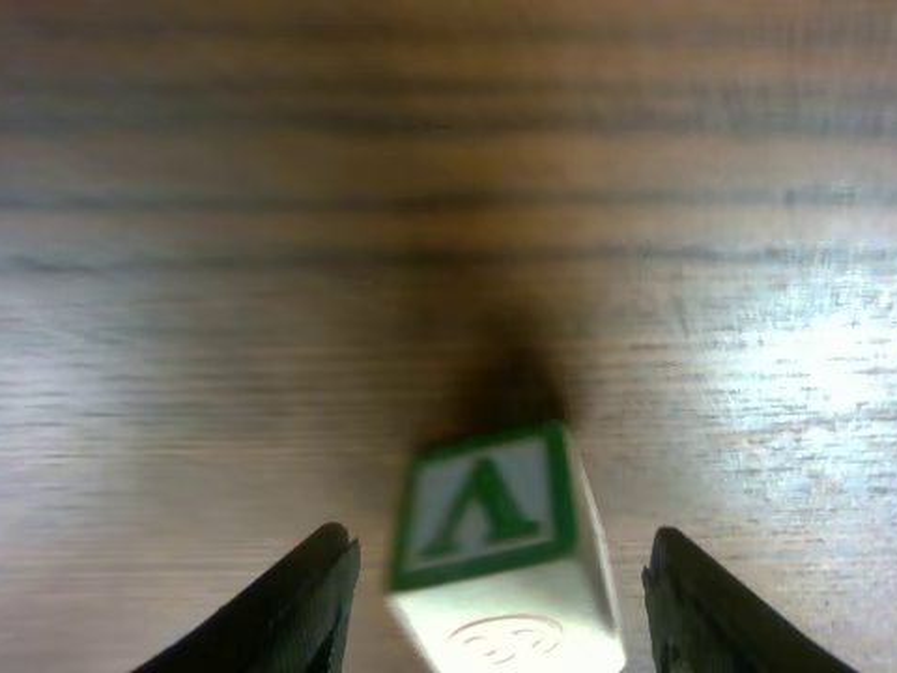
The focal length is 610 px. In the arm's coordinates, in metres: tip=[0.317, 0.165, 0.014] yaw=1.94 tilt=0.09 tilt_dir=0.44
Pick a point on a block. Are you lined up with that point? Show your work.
Block: pixel (499, 587)
Where the gripper would land: (496, 557)
Error right in the image ≈ 0.001 m
Error up in the image ≈ 0.007 m (measured parallel to the ground, though from here the point appears below the landing spot)
Image right, in the arm's axes = (cos(yaw), sin(yaw)) = (cos(1.94), sin(1.94)) = (-0.361, 0.933)
Image up, in the arm's axes = (-sin(yaw), cos(yaw)) = (-0.933, -0.361)
Move = error right * image right + error up * image up = 0.001 * (-0.361, 0.933) + 0.007 * (-0.933, -0.361) = (-0.007, -0.002) m
Target = tip + move = (0.317, 0.165) + (-0.007, -0.002) = (0.310, 0.163) m
Length of the move = sqrt((-0.007)^2 + (-0.002)^2) = 0.007 m
Lined up (within 0.02 m)? 0.007 < 0.02, so yes
